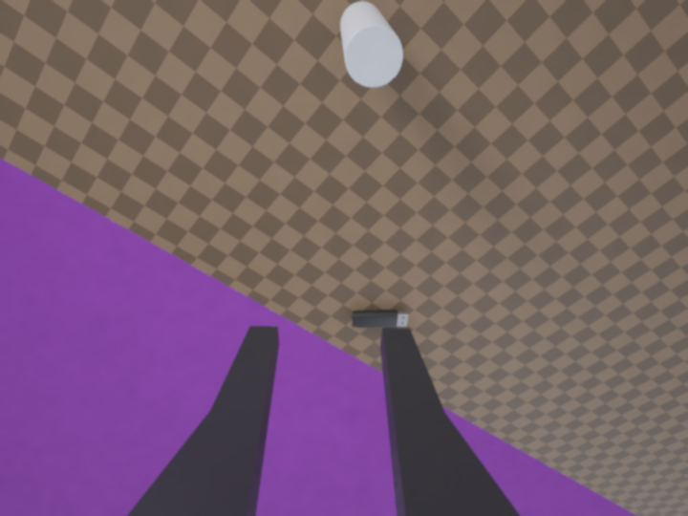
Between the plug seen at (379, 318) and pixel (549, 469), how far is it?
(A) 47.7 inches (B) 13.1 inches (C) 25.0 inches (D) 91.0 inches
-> (D)
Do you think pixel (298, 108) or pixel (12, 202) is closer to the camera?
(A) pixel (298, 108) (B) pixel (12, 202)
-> (A)
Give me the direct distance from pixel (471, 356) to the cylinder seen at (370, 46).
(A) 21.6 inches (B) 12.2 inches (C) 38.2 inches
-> (B)
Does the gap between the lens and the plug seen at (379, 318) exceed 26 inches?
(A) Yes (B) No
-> (B)
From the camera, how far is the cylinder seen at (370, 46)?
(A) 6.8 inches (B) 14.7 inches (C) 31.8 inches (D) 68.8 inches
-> (A)
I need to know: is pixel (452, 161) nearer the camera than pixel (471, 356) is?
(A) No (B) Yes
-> (B)
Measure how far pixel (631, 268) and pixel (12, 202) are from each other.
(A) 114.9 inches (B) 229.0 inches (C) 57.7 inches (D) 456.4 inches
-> (C)
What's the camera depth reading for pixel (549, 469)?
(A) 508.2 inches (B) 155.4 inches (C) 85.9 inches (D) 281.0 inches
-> (C)
